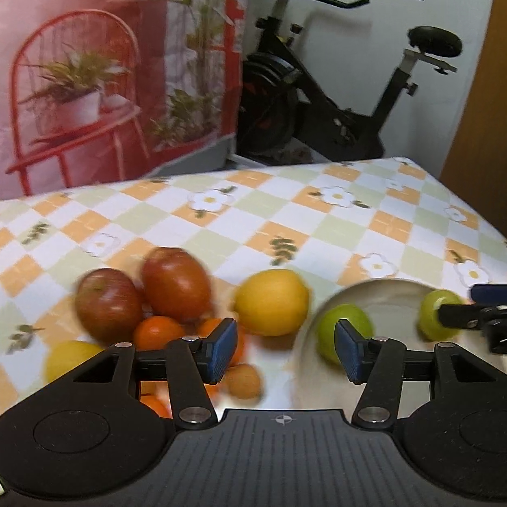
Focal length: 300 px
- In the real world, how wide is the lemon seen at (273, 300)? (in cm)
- roughly 6.0 centimeters
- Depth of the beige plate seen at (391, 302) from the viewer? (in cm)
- The depth is 28.2 centimeters.
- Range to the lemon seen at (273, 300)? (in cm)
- I'd say 22.8 centimeters.
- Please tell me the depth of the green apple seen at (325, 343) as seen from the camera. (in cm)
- It's about 22.2 centimeters away.
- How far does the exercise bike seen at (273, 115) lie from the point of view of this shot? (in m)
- Roughly 1.267 meters.
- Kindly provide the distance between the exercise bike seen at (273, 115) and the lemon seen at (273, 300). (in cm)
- My estimate is 122.9 centimeters.
